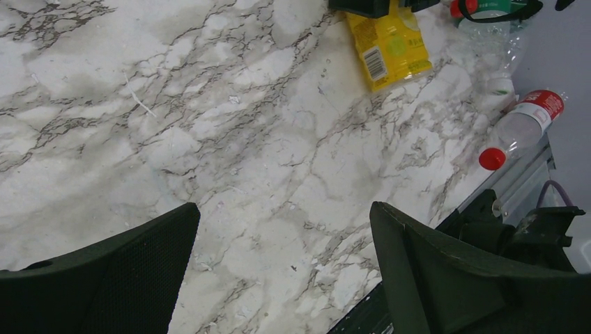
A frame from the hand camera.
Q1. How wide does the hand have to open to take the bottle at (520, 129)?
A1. 0.063 m

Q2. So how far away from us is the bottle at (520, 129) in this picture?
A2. 0.471 m

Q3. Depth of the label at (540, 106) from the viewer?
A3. 0.466 m

